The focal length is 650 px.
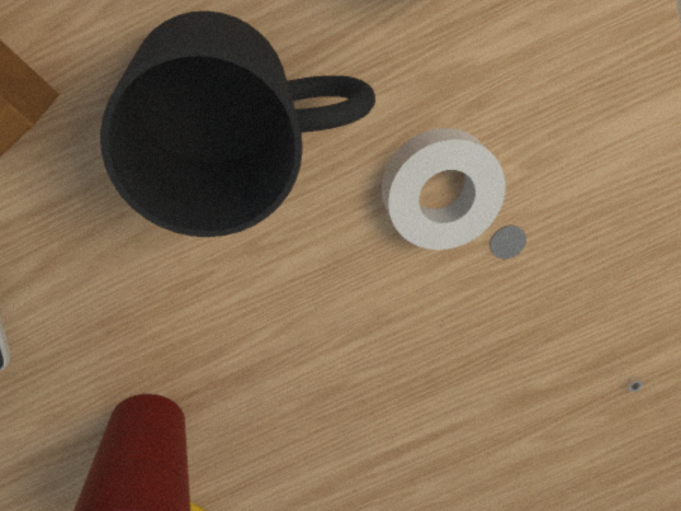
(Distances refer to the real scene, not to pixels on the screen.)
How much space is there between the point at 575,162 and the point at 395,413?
207 millimetres

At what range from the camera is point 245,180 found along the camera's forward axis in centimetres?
31.2

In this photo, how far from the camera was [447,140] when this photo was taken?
337mm

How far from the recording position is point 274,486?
0.472m

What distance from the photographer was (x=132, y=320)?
1.263 feet

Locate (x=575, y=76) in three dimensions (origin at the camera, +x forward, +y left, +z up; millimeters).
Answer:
(350, -127, 97)

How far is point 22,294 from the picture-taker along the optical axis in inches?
14.42

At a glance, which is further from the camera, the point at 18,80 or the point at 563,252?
the point at 563,252

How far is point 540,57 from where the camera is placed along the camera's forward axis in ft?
1.124

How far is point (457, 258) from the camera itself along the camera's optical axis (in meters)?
0.397

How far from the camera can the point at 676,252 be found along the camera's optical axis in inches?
16.52

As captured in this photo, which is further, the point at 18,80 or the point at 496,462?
the point at 496,462

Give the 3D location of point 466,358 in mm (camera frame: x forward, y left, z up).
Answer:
(438, -85, -70)

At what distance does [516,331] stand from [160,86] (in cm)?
27.1

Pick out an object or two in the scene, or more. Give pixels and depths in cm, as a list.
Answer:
- nut (633,383): 46.6 cm
- mug (214,124): 33.1 cm
- coin (507,241): 39.4 cm
- cup (135,483): 34.1 cm

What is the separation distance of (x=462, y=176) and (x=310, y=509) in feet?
0.923

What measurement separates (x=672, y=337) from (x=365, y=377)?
0.220 metres

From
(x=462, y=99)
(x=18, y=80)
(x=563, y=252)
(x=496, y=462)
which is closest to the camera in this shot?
(x=18, y=80)
